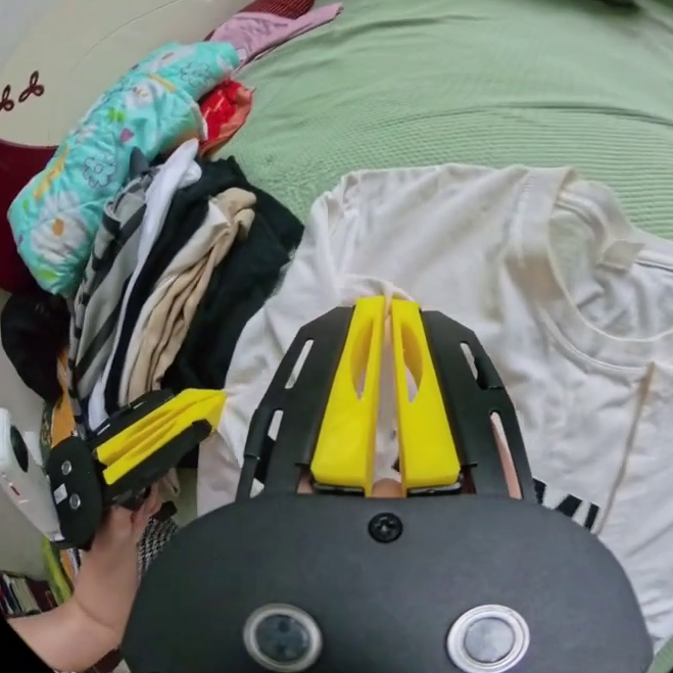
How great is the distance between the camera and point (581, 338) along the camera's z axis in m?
0.150

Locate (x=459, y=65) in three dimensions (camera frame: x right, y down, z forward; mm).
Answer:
(139, -347, 237)

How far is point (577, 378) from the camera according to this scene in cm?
14.9

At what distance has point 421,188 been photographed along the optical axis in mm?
212

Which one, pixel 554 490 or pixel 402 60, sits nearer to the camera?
pixel 554 490

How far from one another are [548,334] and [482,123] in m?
0.218

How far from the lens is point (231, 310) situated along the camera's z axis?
262 mm

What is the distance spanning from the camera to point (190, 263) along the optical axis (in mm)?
254

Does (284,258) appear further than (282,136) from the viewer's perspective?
No

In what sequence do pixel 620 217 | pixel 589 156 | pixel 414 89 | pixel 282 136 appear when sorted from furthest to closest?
1. pixel 282 136
2. pixel 414 89
3. pixel 589 156
4. pixel 620 217

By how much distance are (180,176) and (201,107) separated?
0.365m

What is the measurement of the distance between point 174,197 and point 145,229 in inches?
1.69

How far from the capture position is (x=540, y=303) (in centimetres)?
16.6

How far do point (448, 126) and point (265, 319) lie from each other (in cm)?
26.1

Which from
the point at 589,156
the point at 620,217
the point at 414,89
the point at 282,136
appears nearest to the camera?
the point at 620,217

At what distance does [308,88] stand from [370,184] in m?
0.303

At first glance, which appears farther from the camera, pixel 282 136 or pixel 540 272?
pixel 282 136

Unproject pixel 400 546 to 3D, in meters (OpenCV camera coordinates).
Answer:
(0.010, 0.039, 0.044)

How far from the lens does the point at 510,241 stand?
6.77 inches

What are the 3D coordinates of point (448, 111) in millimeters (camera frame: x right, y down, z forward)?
(109, -238, 226)

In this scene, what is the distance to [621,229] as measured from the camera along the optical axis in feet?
0.431

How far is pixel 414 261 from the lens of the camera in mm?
211

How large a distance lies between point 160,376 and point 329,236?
206 millimetres
